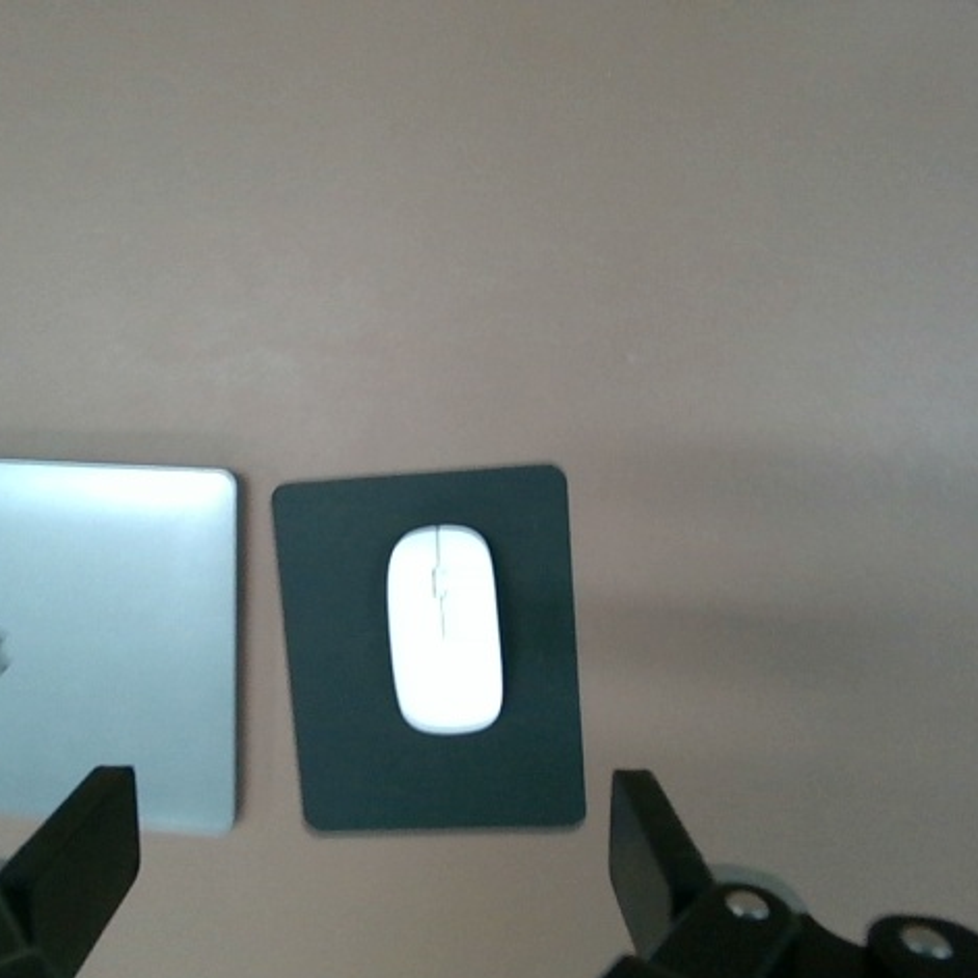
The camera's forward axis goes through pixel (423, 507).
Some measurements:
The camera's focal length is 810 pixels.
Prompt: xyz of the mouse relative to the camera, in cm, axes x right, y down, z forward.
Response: (1.0, 3.6, 42.7)

